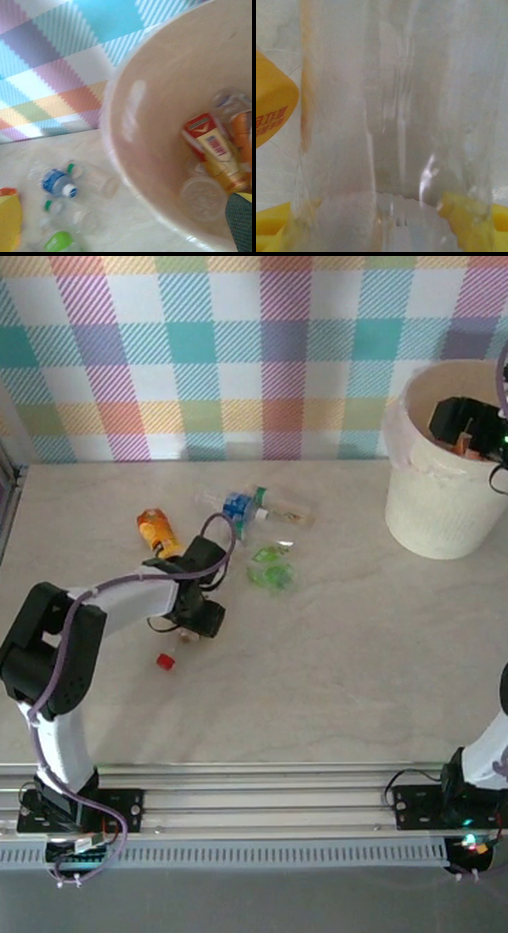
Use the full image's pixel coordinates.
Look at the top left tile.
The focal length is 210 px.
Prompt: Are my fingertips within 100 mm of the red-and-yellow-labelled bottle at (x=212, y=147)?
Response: No

